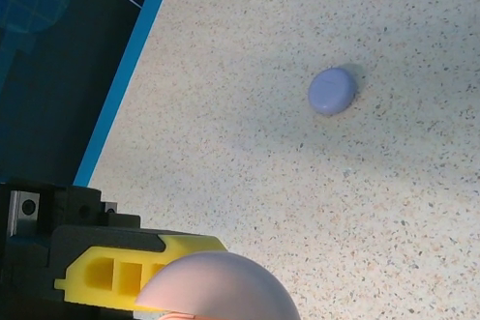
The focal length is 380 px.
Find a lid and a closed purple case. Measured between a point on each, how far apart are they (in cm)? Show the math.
Lid: pixel (220, 289), depth: about 11.3 cm
Closed purple case: pixel (332, 91), depth: about 38.4 cm
Difference in the image plane: about 18.3 cm
Depth difference = 38.4 - 11.3 = 27.1 cm
Total distance = sqrt(difference in the image plane^2 + depth difference^2) = sqrt(18.3^2 + 27.1^2) = 32.7 cm
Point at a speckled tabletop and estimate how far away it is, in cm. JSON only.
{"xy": [404, 207], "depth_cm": 33.3}
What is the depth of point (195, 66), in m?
0.57
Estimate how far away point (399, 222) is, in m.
0.33
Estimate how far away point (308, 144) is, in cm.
41.1
